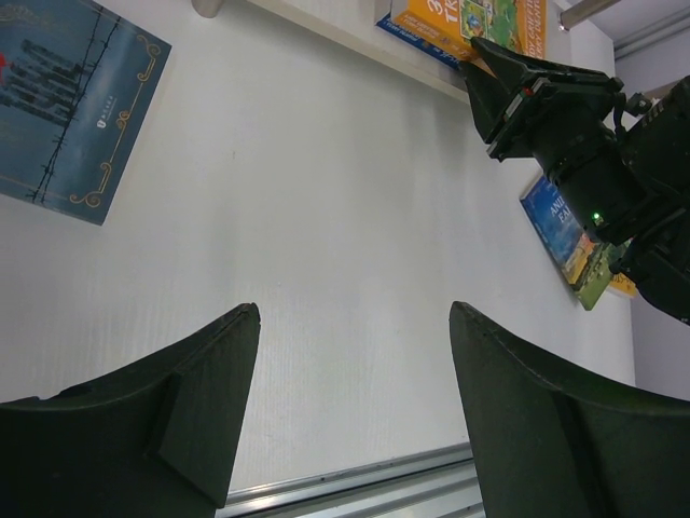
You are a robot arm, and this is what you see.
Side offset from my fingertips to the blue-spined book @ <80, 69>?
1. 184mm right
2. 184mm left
2
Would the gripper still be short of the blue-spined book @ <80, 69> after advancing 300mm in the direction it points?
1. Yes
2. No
2
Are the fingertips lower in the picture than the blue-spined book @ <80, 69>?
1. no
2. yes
2
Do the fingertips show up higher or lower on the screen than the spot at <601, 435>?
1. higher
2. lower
1
